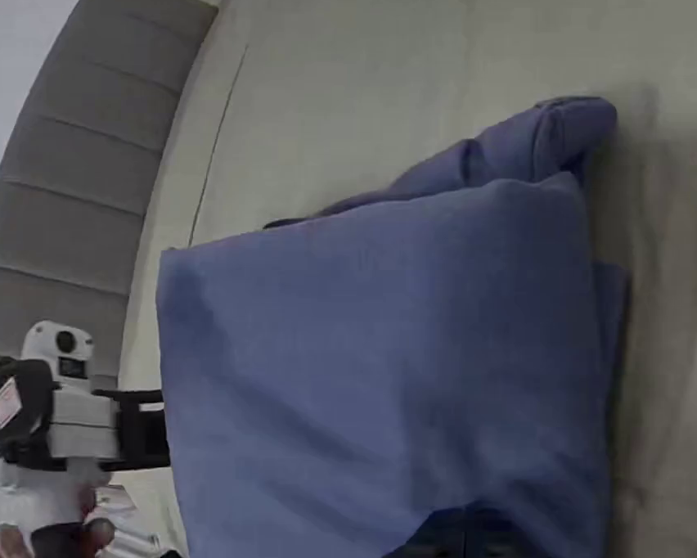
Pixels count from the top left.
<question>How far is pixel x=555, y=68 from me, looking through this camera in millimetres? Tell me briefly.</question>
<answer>The depth of pixel x=555, y=68 is 123 millimetres.</answer>
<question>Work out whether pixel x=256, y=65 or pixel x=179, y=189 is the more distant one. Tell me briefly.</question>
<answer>Measured from the camera, the farther of pixel x=256, y=65 and pixel x=179, y=189 is pixel x=179, y=189.</answer>
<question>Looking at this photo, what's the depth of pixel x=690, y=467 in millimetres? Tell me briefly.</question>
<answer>In camera coordinates, pixel x=690, y=467 has a depth of 70 millimetres.</answer>
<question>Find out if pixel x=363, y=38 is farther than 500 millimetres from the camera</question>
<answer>no</answer>
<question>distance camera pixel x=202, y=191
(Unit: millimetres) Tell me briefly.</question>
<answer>In this image, the depth of pixel x=202, y=191 is roughly 464 millimetres.</answer>
